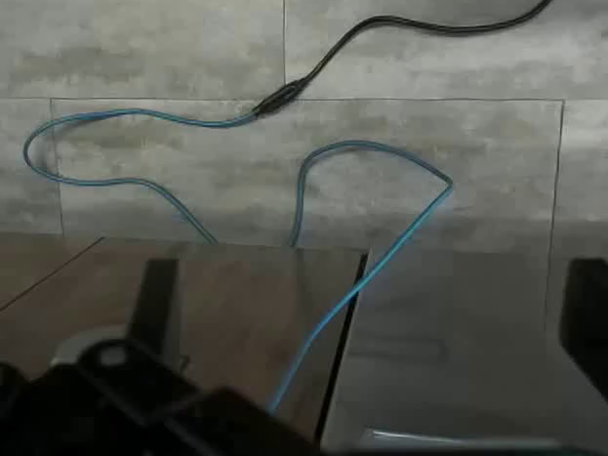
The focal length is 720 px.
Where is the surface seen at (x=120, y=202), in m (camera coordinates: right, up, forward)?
(-0.348, 0.048, 1.328)

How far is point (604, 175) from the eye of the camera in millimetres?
1174

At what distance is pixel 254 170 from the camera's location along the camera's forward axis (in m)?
1.27

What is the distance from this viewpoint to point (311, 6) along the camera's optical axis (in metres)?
1.18

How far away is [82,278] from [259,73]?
17.90 inches

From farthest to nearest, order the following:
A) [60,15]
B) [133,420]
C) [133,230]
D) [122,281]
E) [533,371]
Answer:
[133,230], [60,15], [122,281], [533,371], [133,420]

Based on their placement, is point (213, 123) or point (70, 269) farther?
point (213, 123)

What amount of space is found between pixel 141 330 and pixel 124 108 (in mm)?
1213

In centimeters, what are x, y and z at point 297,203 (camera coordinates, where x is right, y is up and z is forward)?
(-1.4, 4.4, 127.2)

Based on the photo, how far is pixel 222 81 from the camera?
1234mm

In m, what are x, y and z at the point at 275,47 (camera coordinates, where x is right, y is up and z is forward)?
(-0.049, 0.307, 1.203)

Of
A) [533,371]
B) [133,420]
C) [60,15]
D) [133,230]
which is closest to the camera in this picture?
[133,420]

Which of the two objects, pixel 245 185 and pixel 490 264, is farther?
pixel 245 185

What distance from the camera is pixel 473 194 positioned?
1216 mm

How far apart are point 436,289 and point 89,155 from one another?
2.269 feet

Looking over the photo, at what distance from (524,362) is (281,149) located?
0.58m

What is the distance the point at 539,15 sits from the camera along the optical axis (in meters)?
1.13

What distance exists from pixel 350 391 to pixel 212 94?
0.66 metres

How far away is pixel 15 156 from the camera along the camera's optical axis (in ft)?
4.39

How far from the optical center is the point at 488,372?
80.9 centimetres

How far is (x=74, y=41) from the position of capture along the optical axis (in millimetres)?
1256

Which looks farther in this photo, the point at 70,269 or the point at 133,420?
the point at 70,269

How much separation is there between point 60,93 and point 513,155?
0.81 meters
